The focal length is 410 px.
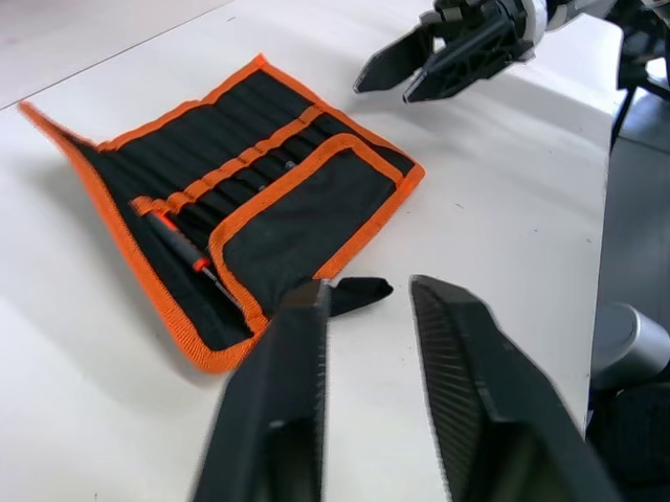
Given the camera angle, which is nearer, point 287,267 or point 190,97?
point 287,267

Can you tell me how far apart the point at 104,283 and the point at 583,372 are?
0.26 m

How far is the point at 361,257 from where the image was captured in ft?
0.82

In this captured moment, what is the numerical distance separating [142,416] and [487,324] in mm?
160

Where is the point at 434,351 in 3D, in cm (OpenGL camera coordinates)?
(2.0, -2.0, -8.1)

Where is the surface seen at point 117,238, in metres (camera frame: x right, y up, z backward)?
(-0.110, 0.005, -0.206)

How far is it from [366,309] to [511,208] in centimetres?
14.8

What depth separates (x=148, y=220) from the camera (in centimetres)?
21.6

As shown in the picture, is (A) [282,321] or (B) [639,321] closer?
(A) [282,321]

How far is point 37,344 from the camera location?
0.604 feet

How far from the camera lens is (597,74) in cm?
47.4

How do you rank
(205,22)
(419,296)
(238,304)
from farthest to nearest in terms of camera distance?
(205,22) > (238,304) > (419,296)

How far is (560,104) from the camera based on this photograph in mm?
414

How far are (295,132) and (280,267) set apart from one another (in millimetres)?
111

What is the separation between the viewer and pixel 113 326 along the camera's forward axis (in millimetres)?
195

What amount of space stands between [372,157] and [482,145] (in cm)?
11.6

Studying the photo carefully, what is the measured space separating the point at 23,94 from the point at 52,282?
0.17m

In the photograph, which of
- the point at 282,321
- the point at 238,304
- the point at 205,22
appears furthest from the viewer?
the point at 205,22

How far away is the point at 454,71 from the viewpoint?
10.62 inches

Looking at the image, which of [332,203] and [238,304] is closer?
[238,304]

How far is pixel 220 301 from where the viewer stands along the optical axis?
0.679ft

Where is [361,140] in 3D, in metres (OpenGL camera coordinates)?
(0.018, 0.077, -0.291)

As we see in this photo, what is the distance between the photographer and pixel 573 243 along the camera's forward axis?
29.3 centimetres
